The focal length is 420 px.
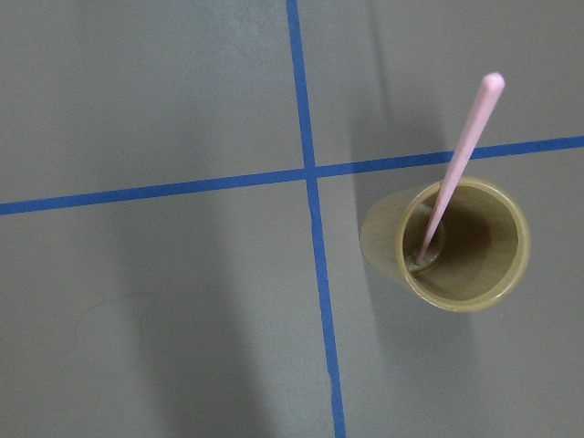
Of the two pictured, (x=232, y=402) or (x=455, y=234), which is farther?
(x=232, y=402)

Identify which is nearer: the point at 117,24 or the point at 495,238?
the point at 495,238

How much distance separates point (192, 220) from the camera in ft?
1.24

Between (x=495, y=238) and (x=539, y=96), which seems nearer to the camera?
(x=495, y=238)

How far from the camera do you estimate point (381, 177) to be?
0.38 metres

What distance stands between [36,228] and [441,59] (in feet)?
1.29

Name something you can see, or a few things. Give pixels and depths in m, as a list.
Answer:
- pink chopstick (455, 164): 0.227 m
- tan cup (475, 274): 0.293 m

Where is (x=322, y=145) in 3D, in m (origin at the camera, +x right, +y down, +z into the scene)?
(0.026, -0.065, 0.379)

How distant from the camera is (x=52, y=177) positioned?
37.7cm

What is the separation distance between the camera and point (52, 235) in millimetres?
378

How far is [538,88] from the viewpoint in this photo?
15.01 inches

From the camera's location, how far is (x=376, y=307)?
0.38m

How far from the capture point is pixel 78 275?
0.38m

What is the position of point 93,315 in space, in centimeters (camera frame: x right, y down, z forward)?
(-18.0, 8.8, 37.9)

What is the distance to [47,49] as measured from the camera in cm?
37.5

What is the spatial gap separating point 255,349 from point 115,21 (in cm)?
31.9

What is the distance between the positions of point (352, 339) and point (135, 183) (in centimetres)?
24.1

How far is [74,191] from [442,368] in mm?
368
